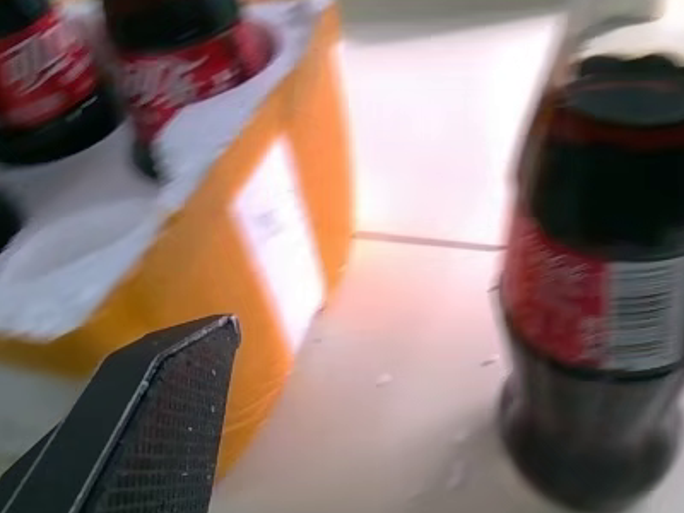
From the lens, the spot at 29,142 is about 10in away.
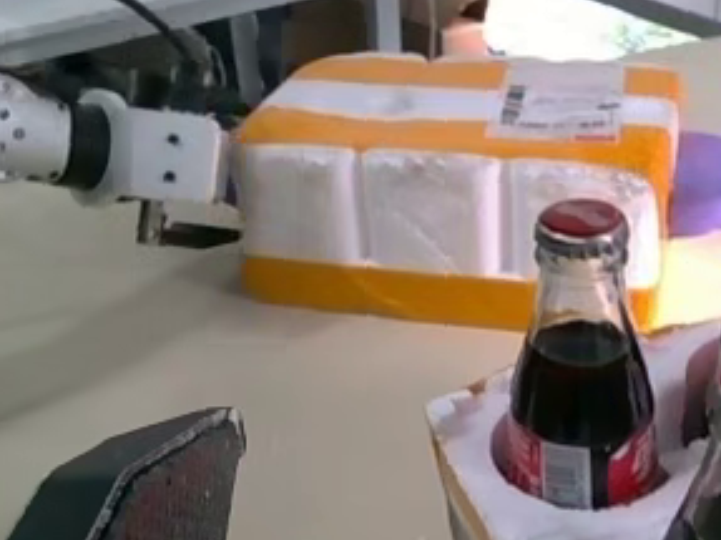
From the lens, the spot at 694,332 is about 15in away.
